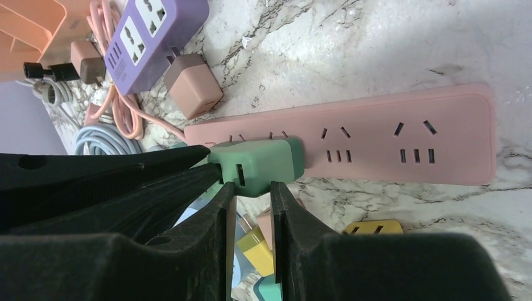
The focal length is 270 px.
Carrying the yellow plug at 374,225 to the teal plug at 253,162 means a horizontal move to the left in the frame.
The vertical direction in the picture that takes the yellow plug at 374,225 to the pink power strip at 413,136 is up.
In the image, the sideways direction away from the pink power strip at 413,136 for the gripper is left.
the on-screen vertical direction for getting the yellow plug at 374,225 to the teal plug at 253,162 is up
